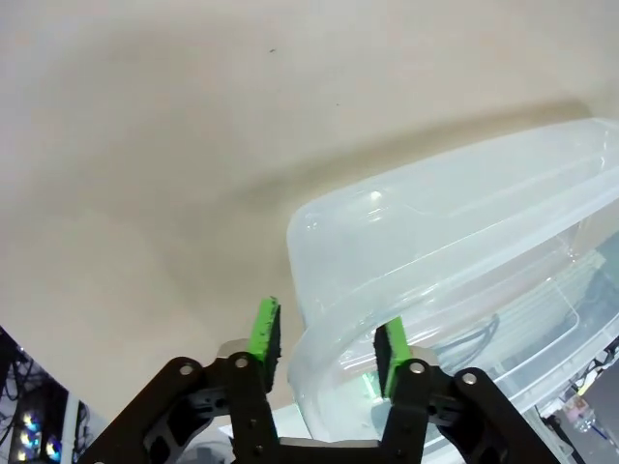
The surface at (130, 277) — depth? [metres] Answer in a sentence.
Looking through the camera, the surface at (130, 277) is about 0.181 meters away.

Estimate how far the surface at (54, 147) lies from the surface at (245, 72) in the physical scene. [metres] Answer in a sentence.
Measured in 3D, the distance from the surface at (245, 72) to the surface at (54, 147) is 0.098 meters.

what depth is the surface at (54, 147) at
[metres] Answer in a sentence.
The depth of the surface at (54, 147) is 0.132 meters.

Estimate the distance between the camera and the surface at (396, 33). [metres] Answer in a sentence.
The surface at (396, 33) sits 0.149 meters from the camera.

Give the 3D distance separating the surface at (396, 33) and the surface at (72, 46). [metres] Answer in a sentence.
As the crow flies, the surface at (396, 33) to the surface at (72, 46) is 0.152 meters.

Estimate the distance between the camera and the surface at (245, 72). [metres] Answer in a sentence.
The surface at (245, 72) has a depth from the camera of 0.143 meters.

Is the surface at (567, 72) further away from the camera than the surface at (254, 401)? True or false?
true

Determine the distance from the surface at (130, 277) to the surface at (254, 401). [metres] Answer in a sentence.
A string stretched from the surface at (130, 277) to the surface at (254, 401) would measure 0.125 meters.

